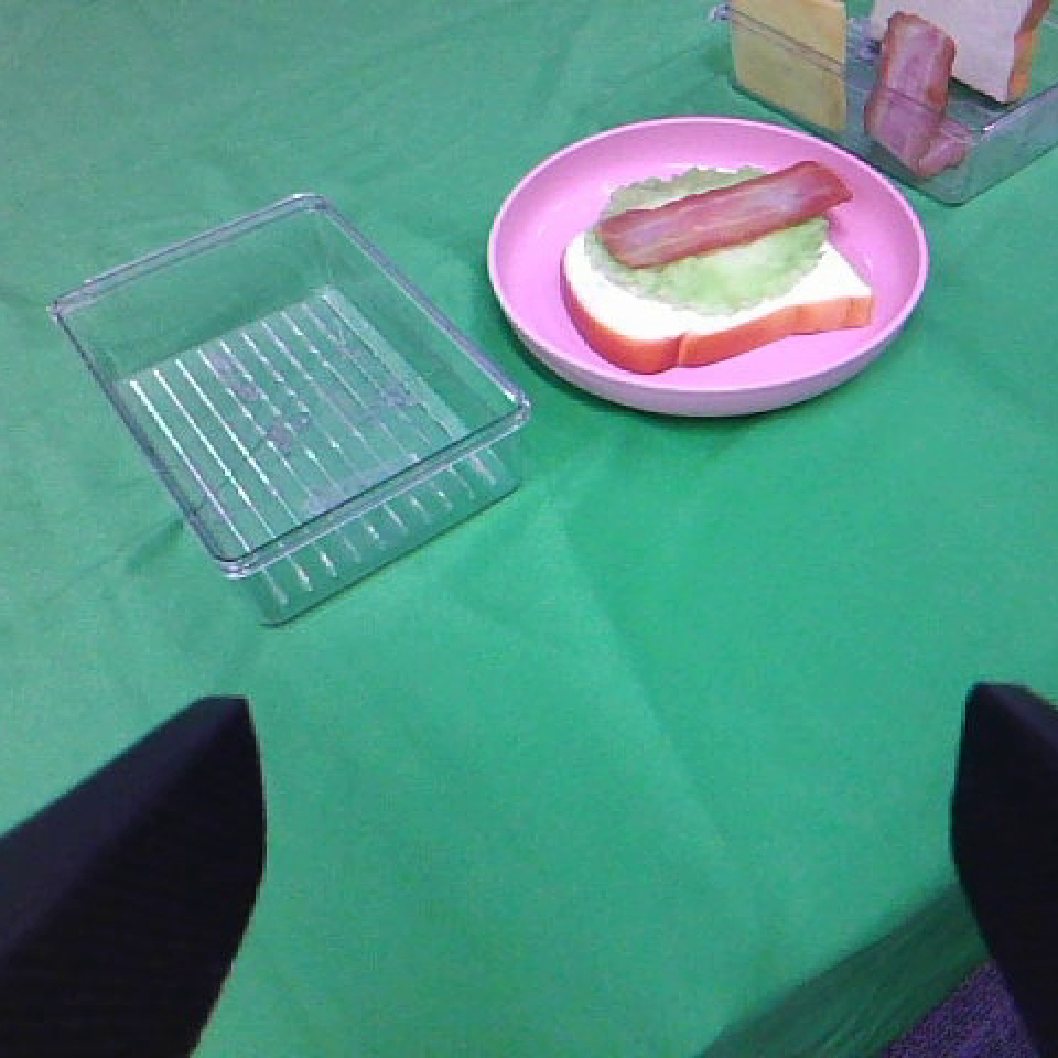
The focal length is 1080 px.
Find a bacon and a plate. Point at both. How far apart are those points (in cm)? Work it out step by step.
Bacon: pixel (732, 214), depth ≈ 54.1 cm
Plate: pixel (560, 197), depth ≈ 57.5 cm
Offset in the image plane ≈ 8.9 cm
Depth offset = 57.5 - 54.1 = 3.4 cm
Total distance = sqrt(offset in the image plane^2 + depth offset^2) = sqrt(8.9^2 + 3.4^2) = 9.5 cm
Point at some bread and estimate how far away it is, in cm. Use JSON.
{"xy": [1001, 49], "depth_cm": 63.0}
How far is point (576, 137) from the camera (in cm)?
64.5
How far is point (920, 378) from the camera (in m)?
0.51
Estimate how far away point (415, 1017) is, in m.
0.33
